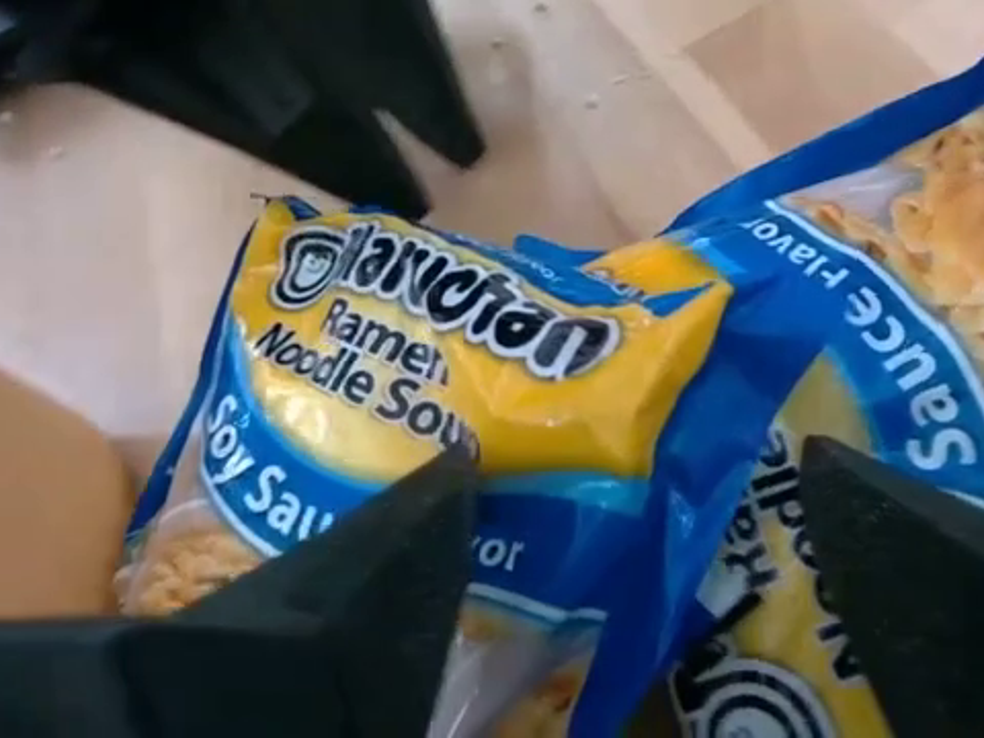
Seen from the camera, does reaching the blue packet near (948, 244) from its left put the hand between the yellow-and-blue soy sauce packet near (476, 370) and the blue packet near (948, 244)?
Yes
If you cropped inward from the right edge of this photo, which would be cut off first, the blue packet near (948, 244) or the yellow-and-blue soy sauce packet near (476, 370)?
The blue packet
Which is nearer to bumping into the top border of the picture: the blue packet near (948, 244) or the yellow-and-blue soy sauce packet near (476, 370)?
The blue packet
